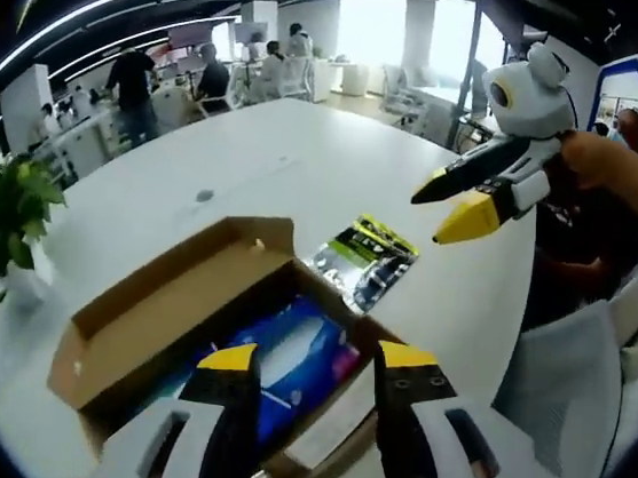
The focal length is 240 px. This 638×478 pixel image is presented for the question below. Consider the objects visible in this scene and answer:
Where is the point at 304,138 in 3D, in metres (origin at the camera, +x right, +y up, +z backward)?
(-0.043, 0.293, -0.667)

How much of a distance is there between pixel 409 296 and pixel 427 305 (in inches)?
1.16

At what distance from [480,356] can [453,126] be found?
3.144ft

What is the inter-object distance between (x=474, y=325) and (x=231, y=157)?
2.088 ft

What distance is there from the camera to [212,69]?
188.1cm

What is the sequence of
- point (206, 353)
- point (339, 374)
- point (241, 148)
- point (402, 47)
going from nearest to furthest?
point (206, 353), point (339, 374), point (241, 148), point (402, 47)

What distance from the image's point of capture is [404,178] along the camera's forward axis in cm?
52.5

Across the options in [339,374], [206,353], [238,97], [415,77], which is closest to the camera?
[206,353]

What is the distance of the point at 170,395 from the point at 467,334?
35.4 cm

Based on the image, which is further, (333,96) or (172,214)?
(333,96)

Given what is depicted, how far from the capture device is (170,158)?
601 mm

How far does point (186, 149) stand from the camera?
2.098 feet

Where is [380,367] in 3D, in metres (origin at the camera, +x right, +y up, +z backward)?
(0.026, -0.055, -0.090)

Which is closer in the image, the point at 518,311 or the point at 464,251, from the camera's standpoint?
the point at 518,311

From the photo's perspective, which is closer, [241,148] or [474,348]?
[474,348]

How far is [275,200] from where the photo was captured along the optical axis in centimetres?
44.9

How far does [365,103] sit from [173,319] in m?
4.53

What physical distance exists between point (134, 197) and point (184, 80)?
3182 mm

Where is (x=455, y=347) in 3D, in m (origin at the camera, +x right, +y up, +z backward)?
(0.174, -0.138, -0.251)

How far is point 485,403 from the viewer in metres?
0.19

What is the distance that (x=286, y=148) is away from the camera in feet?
2.03

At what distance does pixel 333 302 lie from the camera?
217 millimetres

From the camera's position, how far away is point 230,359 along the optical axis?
7.8cm
